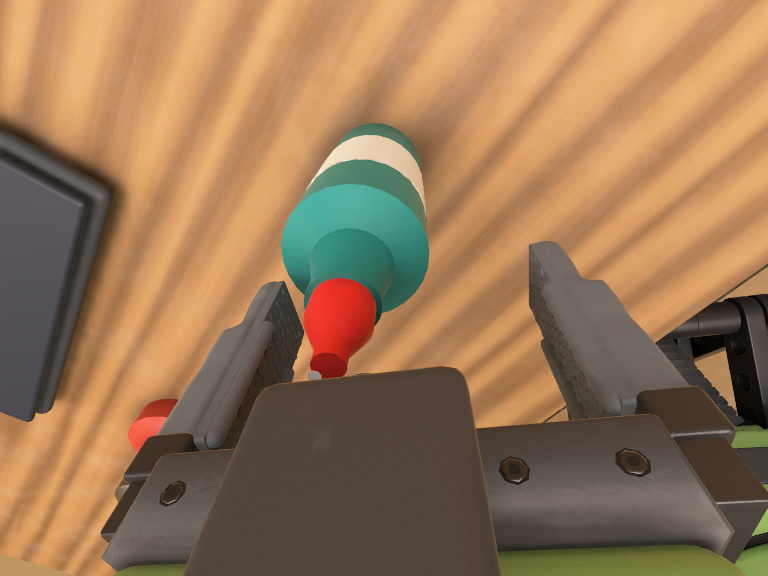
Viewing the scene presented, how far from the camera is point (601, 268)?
0.966 ft

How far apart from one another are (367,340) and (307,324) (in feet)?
0.062

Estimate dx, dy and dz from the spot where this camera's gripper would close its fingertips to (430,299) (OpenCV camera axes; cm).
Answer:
(2.9, 0.8, 15.9)

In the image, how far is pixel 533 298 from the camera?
0.476 feet

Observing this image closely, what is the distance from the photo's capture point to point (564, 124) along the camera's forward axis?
9.54 inches

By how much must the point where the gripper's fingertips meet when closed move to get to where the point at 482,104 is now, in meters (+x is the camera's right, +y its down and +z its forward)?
(0.051, -0.114, 0.081)

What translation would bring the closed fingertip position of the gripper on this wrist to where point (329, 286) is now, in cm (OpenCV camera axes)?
(-2.6, -0.2, -3.9)

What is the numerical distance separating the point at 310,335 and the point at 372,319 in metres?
0.019

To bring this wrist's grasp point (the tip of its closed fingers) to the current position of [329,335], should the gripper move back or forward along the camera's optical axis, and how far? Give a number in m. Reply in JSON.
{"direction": "back", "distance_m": 0.050}

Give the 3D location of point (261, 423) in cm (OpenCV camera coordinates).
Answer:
(-1.7, 1.8, 5.3)

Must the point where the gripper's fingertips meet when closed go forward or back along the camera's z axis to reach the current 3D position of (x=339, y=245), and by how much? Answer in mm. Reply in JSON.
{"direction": "back", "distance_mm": 23}

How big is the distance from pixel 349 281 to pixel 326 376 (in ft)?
0.100

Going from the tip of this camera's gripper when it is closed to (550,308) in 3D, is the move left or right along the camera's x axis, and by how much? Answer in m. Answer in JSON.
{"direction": "right", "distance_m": 0.040}

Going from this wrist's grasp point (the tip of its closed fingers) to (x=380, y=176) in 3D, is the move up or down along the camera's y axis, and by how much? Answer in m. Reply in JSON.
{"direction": "up", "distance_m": 0.046}

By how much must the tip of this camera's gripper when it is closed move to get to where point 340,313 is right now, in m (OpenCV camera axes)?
(-0.022, 0.006, -0.047)

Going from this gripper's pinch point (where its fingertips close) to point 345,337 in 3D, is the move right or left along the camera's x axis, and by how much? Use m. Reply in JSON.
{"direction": "left", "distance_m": 0.020}

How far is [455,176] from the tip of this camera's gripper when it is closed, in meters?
0.136

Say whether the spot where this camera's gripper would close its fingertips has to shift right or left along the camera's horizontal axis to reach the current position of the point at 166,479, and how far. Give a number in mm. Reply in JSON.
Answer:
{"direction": "left", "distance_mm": 51}

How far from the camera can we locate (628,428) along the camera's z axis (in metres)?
0.065

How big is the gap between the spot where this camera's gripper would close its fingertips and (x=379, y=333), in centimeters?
18.5
